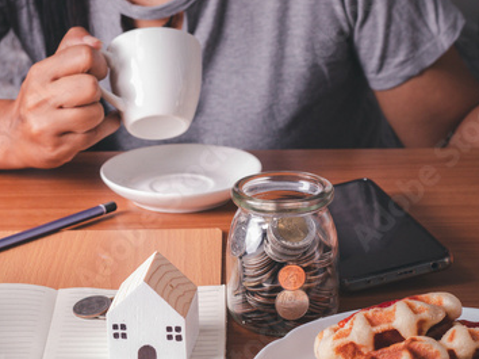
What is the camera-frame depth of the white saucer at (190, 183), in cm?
93.3
